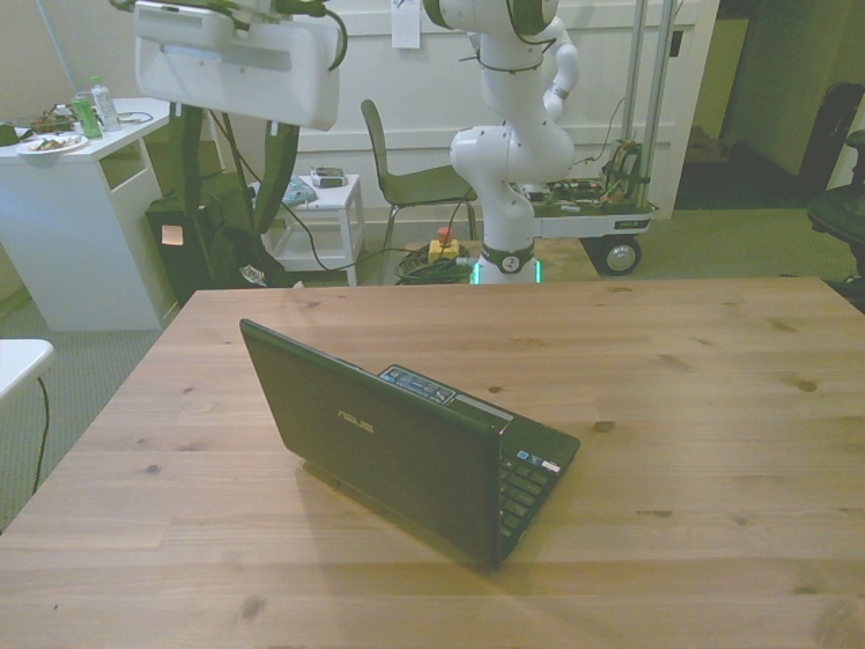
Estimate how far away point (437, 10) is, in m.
0.821
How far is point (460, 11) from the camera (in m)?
0.803
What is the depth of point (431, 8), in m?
0.825
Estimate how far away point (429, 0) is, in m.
0.817
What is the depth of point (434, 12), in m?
0.829
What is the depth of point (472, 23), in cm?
81.6
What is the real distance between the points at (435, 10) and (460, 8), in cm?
4.5
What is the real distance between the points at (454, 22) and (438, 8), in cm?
3.2
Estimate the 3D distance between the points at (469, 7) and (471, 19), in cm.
2.0
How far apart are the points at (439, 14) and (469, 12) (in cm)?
5.6
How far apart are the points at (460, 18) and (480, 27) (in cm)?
3.4
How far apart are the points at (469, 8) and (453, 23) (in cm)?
5.3
